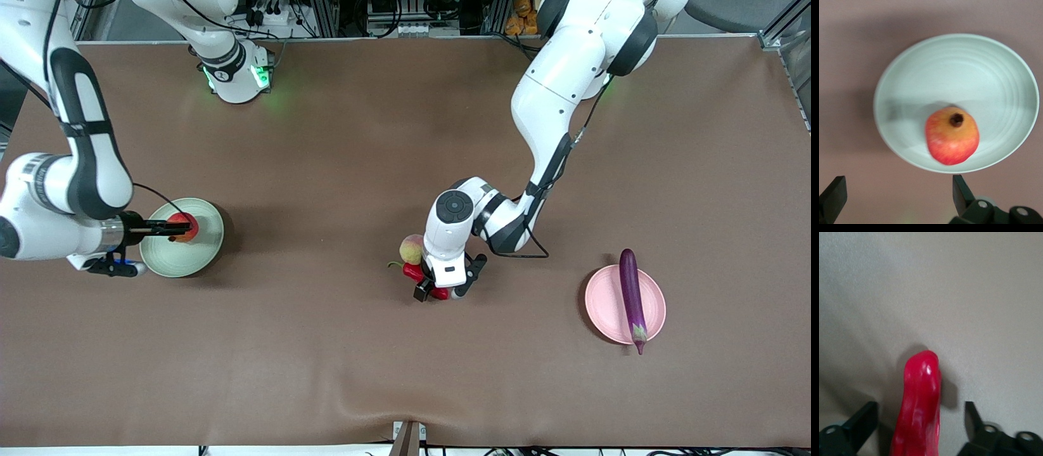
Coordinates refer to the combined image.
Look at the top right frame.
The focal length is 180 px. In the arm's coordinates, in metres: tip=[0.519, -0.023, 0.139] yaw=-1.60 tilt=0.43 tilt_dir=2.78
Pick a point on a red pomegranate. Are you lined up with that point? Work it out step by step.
Red pomegranate: pixel (952, 135)
Spot straight below the gripper: (916, 109)
Offset right in the image ≈ 0.052 m
Offset up in the image ≈ -0.007 m
Image right, in the arm's axes = (cos(yaw), sin(yaw)) = (cos(-1.60), sin(-1.60)) = (-0.029, -1.000)
Image up, in the arm's axes = (-sin(yaw), cos(yaw)) = (1.000, -0.029)
Move = offset right × image right + offset up × image up = 0.052 × (-0.029, -1.000) + (-0.007) × (1.000, -0.029) = (-0.009, -0.052) m
Target = tip + move = (0.519, -0.023) + (-0.009, -0.052) = (0.510, -0.075) m
Length of the move = √((-0.009)² + (-0.052)²) = 0.053 m
Lined up (within 0.02 m)? 0.053 ≥ 0.02, so no
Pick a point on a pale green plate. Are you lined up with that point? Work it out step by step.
Pale green plate: pixel (957, 70)
Spot straight below the gripper: (916, 109)
Offset right in the image ≈ 0.055 m
Offset up in the image ≈ 0.061 m
Image right, in the arm's axes = (cos(yaw), sin(yaw)) = (cos(-1.60), sin(-1.60)) = (-0.029, -1.000)
Image up, in the arm's axes = (-sin(yaw), cos(yaw)) = (1.000, -0.029)
Move = offset right × image right + offset up × image up = 0.055 × (-0.029, -1.000) + 0.061 × (1.000, -0.029) = (0.059, -0.057) m
Target = tip + move = (0.519, -0.023) + (0.059, -0.057) = (0.578, -0.080) m
Length of the move = √(0.059² + (-0.057)²) = 0.082 m
Lined up (within 0.02 m)? 0.082 ≥ 0.02, so no
